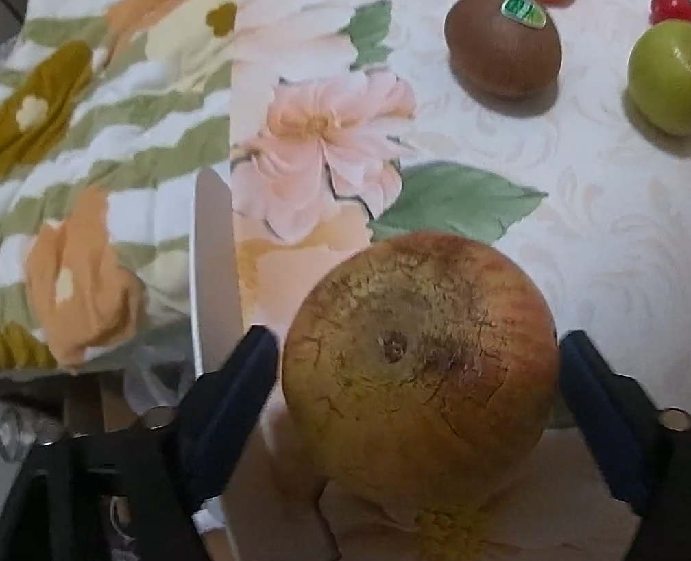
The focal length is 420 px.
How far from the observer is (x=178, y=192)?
46.5cm

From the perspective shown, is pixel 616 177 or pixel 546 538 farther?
pixel 616 177

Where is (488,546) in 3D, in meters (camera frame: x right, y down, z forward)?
(0.042, 0.091, 0.114)

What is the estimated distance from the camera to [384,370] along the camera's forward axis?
0.286 ft

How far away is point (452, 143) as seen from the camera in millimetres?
172

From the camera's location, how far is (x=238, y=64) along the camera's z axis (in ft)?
0.737

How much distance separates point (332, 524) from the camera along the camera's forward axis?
129 millimetres

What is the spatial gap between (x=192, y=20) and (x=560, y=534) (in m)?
0.712

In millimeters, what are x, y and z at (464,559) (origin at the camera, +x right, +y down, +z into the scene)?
(34, 95, 114)

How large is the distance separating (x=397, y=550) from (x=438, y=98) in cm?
19.1

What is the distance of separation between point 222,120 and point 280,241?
373 millimetres

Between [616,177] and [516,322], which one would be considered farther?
[616,177]

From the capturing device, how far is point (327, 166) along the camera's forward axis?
18.2cm

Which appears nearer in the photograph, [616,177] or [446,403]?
[446,403]

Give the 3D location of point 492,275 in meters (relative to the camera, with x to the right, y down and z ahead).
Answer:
(0.033, -0.001, 0.090)

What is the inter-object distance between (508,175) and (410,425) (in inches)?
4.69

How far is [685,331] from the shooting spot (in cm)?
11.9

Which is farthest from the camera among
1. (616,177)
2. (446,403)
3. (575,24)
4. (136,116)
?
(136,116)

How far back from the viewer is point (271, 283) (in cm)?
16.4

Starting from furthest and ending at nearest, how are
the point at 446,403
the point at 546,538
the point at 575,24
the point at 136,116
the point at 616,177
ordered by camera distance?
the point at 136,116 > the point at 575,24 > the point at 616,177 > the point at 546,538 > the point at 446,403

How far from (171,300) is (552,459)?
0.451m

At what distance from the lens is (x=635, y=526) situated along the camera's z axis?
3.92 inches

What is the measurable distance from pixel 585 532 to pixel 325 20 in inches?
11.42
